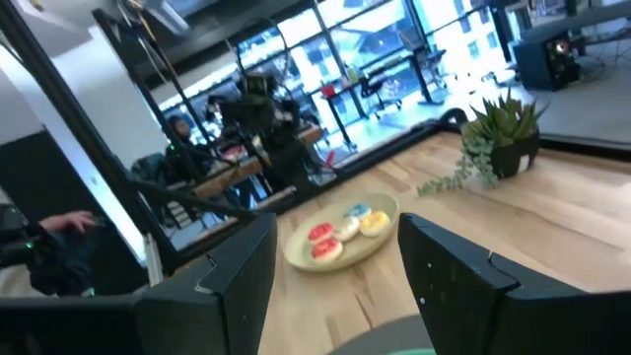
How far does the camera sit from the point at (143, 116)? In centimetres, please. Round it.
329
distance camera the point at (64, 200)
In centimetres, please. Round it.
255
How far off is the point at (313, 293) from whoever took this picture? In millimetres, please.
429
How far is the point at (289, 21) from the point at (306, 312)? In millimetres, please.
4589
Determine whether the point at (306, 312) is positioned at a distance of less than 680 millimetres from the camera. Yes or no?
Yes.
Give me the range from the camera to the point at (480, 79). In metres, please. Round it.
4.15
